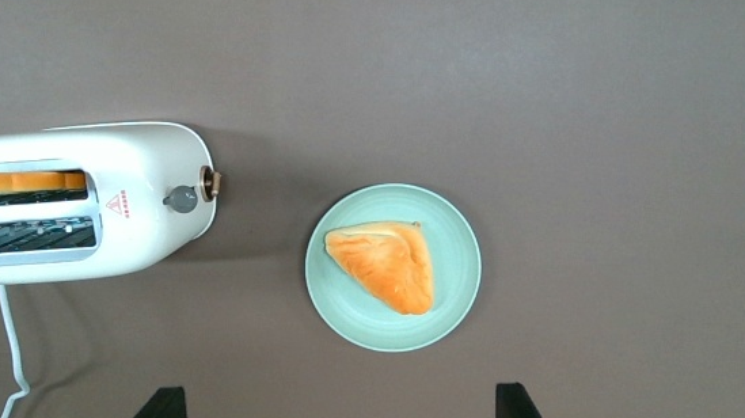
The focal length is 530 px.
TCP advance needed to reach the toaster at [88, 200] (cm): 29
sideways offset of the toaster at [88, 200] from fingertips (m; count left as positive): +0.24
